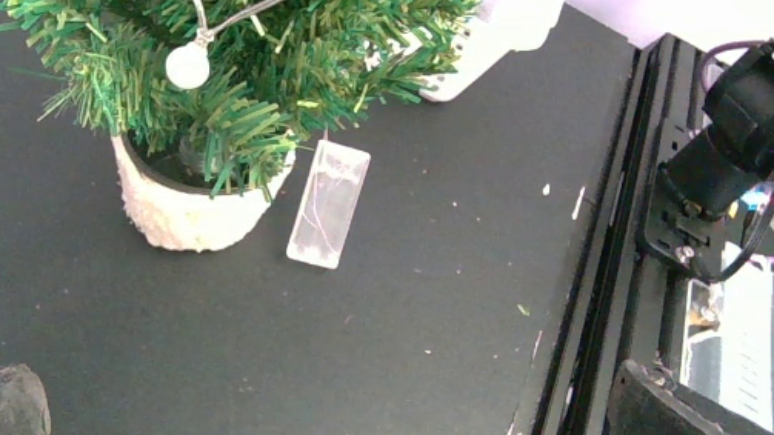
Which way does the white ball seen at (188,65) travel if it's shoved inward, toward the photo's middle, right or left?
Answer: right
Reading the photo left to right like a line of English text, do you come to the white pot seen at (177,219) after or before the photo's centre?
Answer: before
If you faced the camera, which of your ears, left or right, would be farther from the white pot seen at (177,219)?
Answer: left
